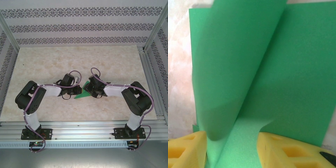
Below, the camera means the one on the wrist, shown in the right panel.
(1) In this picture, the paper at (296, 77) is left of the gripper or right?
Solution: right
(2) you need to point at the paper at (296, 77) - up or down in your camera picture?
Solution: up
